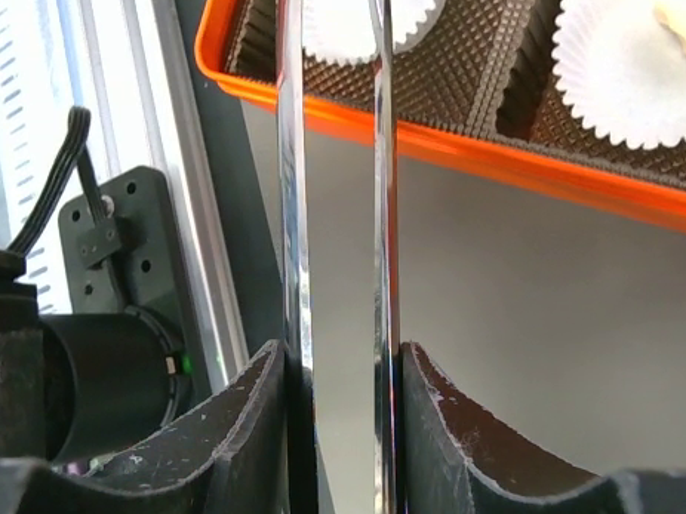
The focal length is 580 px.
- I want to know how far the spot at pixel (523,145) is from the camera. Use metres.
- 0.163m
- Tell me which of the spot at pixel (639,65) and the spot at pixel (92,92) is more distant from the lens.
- the spot at pixel (92,92)
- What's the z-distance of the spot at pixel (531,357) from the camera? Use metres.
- 0.207m
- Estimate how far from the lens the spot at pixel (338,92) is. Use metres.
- 0.223m
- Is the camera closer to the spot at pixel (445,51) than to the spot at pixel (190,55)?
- yes
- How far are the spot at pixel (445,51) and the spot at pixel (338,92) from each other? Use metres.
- 0.042m
